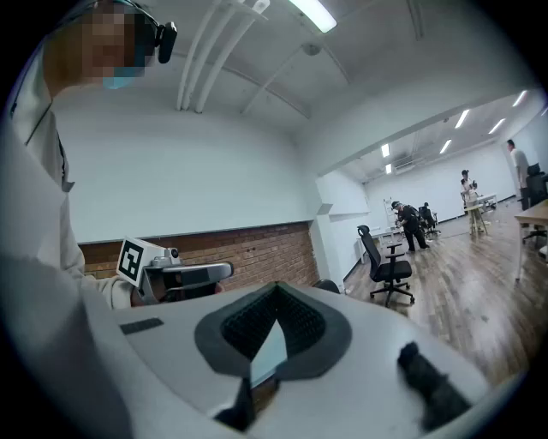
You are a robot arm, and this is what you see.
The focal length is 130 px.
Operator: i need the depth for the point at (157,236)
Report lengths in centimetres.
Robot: I'd estimate 75.8 centimetres.
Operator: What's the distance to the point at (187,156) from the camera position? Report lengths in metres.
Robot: The depth is 1.016 metres.
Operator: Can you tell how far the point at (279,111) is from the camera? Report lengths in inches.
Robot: Approximately 71.0 inches.
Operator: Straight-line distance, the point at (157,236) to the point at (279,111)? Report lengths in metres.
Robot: Roughly 2.375 metres.
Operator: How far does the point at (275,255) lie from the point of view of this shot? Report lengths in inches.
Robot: I'd estimate 61.4 inches.
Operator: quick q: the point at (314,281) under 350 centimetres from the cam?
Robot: yes
